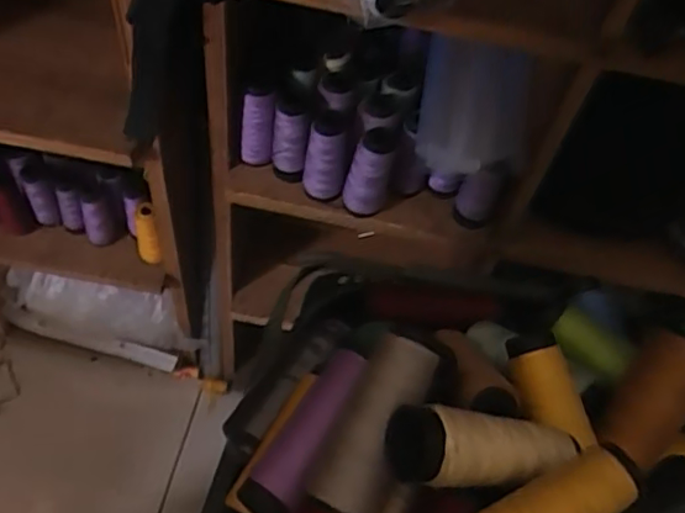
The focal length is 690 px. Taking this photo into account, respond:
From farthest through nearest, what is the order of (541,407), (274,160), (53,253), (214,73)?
1. (53,253)
2. (274,160)
3. (214,73)
4. (541,407)

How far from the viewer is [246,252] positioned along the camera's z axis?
106.8 centimetres

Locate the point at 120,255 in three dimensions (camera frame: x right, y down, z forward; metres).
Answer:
(-0.346, -0.001, 1.071)

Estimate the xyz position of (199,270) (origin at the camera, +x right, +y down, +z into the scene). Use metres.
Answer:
(-0.231, 0.023, 1.112)

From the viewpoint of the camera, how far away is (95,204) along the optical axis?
1.02 metres

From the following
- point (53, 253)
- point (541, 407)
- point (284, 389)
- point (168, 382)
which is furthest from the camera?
point (168, 382)

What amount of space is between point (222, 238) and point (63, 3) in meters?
0.40

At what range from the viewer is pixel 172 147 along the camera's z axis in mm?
895

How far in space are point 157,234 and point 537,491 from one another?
2.556 ft

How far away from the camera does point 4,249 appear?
1.05m

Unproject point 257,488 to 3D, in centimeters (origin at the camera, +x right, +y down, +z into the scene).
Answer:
(-5.0, 13.7, 40.7)

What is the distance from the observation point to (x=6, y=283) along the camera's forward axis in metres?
1.16

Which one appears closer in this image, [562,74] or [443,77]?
[562,74]

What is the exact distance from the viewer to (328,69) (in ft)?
2.56

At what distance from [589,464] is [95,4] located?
0.83 meters

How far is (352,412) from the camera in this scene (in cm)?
39.2

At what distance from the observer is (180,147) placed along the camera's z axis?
89.5cm

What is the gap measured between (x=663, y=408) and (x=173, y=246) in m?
0.75

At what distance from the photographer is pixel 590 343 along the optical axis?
48.8 centimetres

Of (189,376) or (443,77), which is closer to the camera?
(443,77)

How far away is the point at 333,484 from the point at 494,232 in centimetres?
48.3

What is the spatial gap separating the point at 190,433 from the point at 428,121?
867mm

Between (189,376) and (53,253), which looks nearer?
(53,253)
